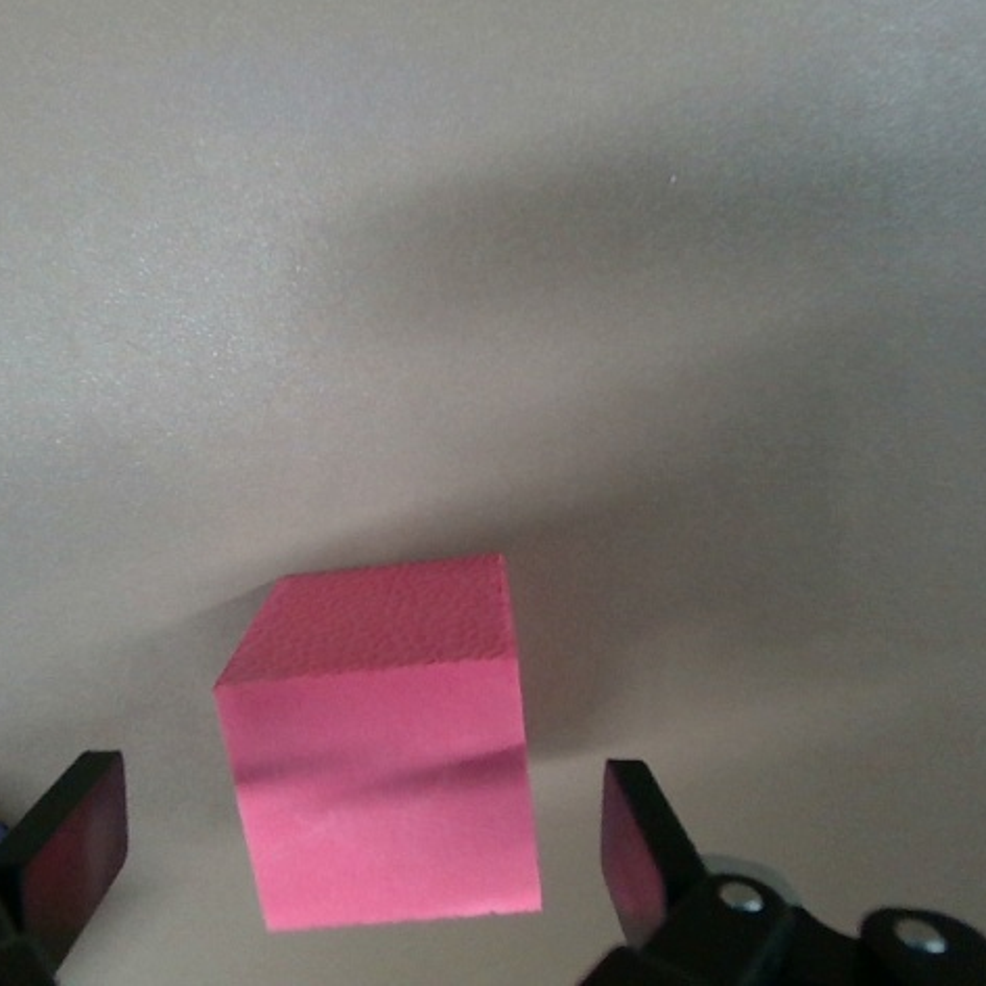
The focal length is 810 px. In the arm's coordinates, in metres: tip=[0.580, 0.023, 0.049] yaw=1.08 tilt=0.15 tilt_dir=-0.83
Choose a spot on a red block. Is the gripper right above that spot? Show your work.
Red block: pixel (379, 767)
Spot straight below the gripper: (365, 799)
Gap right in the image ≈ 0.004 m
Gap up in the image ≈ 0.008 m
Image right, in the arm's axes = (cos(yaw), sin(yaw)) = (cos(1.08), sin(1.08)) = (0.471, 0.882)
Image up, in the arm's axes = (-sin(yaw), cos(yaw)) = (-0.882, 0.471)
Move = gap right × image right + gap up × image up = 0.004 × (0.471, 0.882) + 0.008 × (-0.882, 0.471) = (-0.005, 0.007) m
Goal = tip + move = (0.580, 0.023) + (-0.005, 0.007) = (0.575, 0.030) m
Length of the move = √((-0.005)² + 0.007²) = 0.009 m
Lined up (within 0.02 m)? 0.009 < 0.02, so yes
